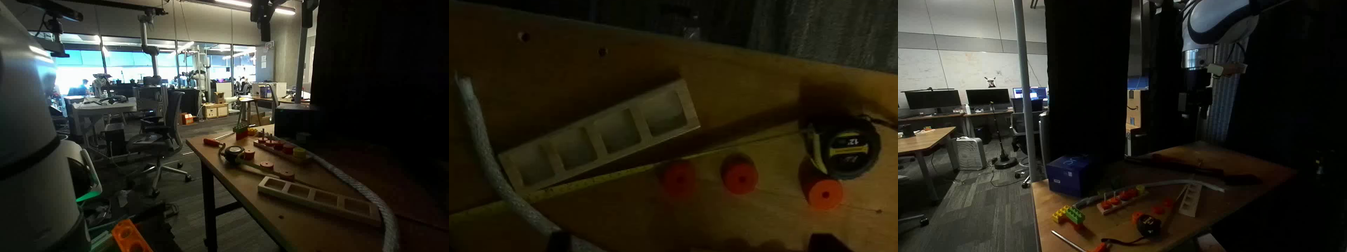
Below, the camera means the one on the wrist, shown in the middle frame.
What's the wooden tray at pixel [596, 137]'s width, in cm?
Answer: approximately 5.5 cm
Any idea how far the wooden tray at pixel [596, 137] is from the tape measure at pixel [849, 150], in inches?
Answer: approximately 9.9 in
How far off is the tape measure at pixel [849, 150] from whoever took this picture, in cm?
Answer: approximately 42.9 cm
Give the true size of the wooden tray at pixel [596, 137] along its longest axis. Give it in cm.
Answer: approximately 21.2 cm
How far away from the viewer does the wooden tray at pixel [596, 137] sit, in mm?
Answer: approximately 465 mm
